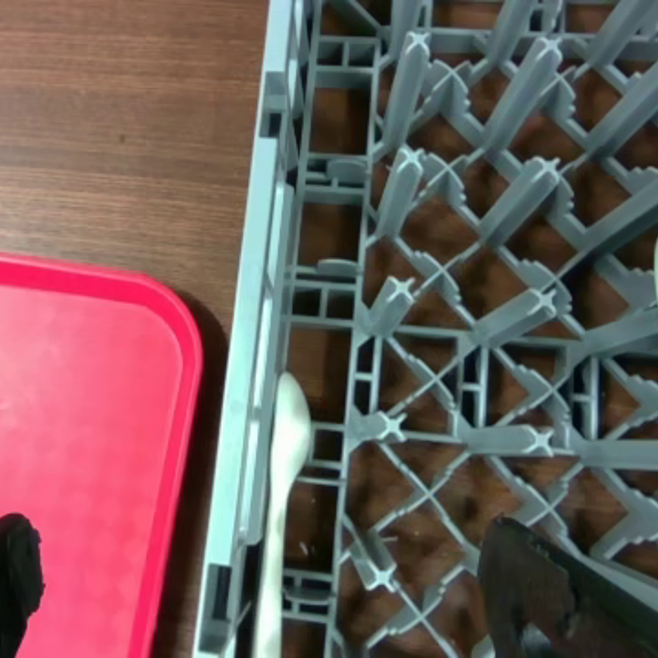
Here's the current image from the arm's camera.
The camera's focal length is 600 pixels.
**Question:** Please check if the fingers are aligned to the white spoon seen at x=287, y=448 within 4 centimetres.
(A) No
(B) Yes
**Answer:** A

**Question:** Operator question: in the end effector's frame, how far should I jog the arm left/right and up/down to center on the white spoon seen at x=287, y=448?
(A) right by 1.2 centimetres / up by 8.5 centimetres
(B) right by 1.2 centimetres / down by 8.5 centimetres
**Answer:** B

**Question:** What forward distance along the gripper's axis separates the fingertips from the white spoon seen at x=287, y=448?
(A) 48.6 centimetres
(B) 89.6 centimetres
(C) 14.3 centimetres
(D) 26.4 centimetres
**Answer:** C

